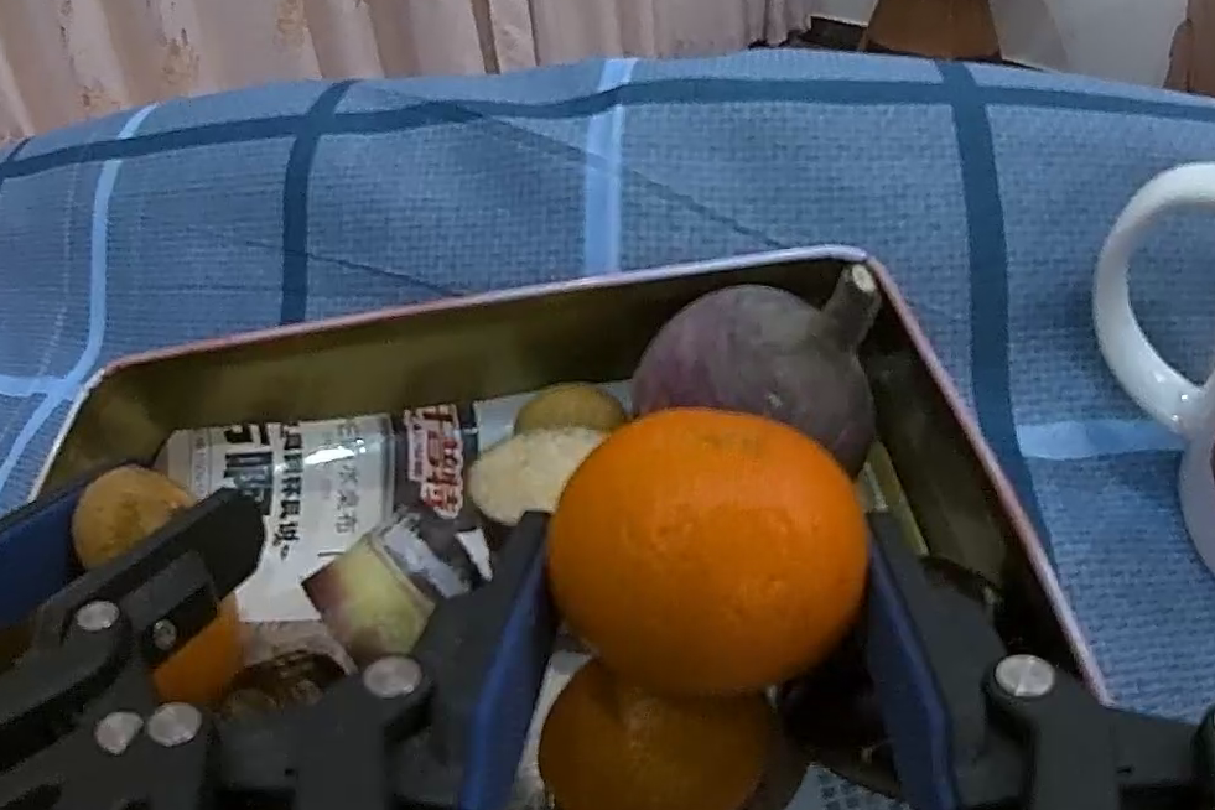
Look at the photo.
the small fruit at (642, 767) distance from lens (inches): 4
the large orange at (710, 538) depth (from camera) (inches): 4
